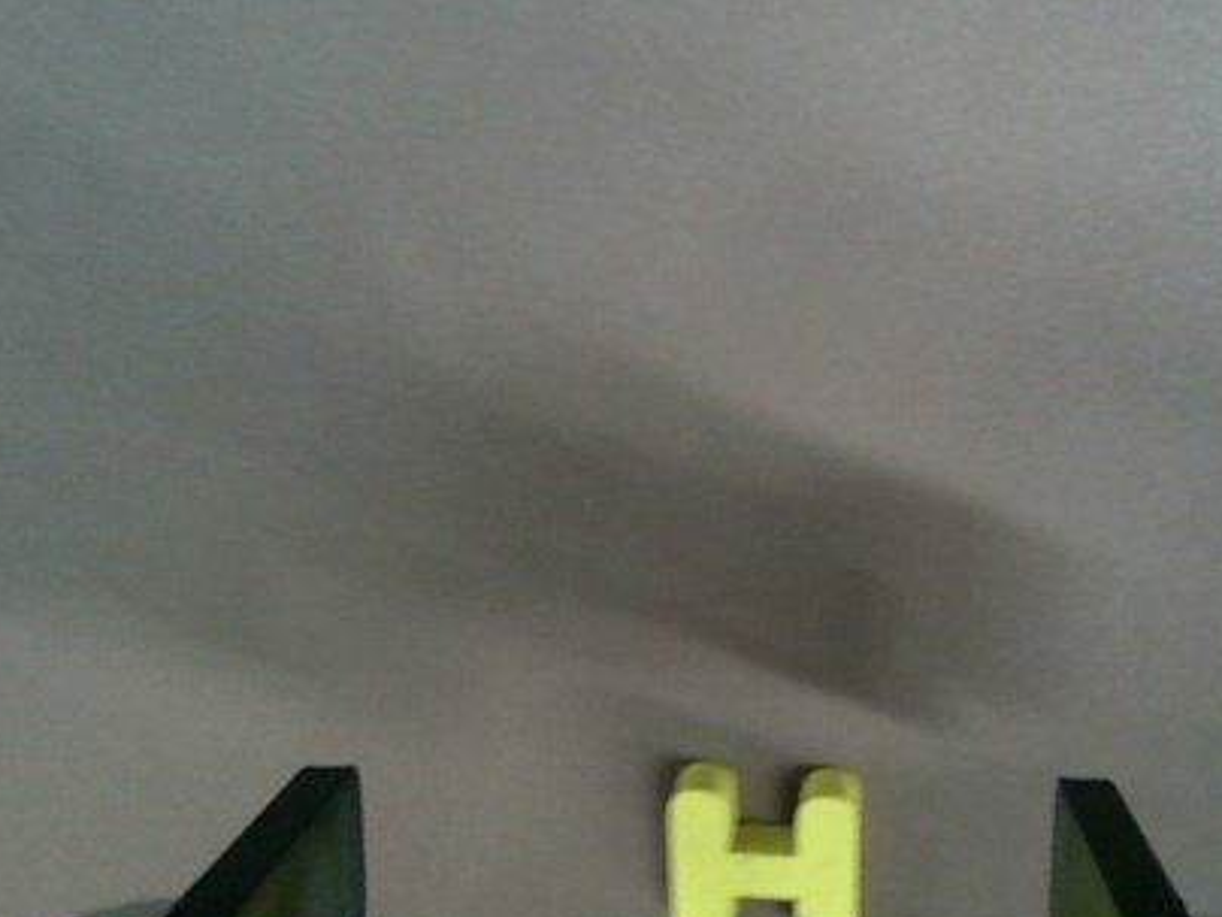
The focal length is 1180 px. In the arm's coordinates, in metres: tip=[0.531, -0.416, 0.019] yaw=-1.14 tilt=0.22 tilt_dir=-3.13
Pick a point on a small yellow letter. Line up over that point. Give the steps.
Small yellow letter: pixel (724, 861)
Spot straight below the gripper: (731, 741)
Gap right in the image ≈ -0.001 m
Gap up in the image ≈ -0.017 m
Image right, in the arm's axes = (cos(yaw), sin(yaw)) = (cos(-1.14), sin(-1.14)) = (0.418, -0.909)
Image up, in the arm's axes = (-sin(yaw), cos(yaw)) = (0.909, 0.418)
Move = gap right * image right + gap up * image up = -0.001 * (0.418, -0.909) + (-0.017) * (0.909, 0.418) = (-0.016, -0.006) m
New position = tip + move = (0.531, -0.416) + (-0.016, -0.006) = (0.515, -0.422) m
Length of the move = sqrt((-0.016)^2 + (-0.006)^2) = 0.017 m
Lined up before the move (within 0.02 m)? 0.017 < 0.02, so yes
